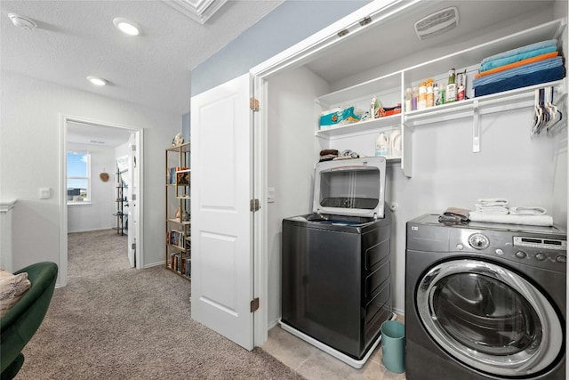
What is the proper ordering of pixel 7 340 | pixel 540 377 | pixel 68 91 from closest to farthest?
1. pixel 7 340
2. pixel 540 377
3. pixel 68 91

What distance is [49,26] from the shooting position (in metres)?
1.84

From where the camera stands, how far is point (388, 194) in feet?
7.36

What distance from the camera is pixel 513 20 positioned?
1.67 meters

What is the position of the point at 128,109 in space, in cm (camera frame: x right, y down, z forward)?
(-223, -116, 344)

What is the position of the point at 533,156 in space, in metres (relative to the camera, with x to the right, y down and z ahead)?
(1.66, -0.22, 1.59)

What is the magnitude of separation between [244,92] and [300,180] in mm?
912

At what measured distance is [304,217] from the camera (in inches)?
81.9

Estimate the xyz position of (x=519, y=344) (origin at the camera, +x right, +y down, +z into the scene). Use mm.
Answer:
(1137, 748, 1160)

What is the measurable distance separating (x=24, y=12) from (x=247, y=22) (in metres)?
1.56

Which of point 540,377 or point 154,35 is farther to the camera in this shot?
point 154,35

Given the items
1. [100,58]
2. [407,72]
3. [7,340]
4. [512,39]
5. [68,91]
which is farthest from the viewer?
[68,91]

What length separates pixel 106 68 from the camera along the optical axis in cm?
250

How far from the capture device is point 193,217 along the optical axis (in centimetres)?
215

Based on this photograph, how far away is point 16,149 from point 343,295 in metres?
3.64

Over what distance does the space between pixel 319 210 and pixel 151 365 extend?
1693mm

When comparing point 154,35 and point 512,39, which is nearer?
point 512,39

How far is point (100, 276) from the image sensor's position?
3191mm

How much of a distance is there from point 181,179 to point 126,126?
1102mm

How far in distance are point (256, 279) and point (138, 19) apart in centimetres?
212

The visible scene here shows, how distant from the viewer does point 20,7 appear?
165cm

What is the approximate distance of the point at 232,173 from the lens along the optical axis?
1827mm

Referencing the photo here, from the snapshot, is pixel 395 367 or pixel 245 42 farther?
pixel 245 42
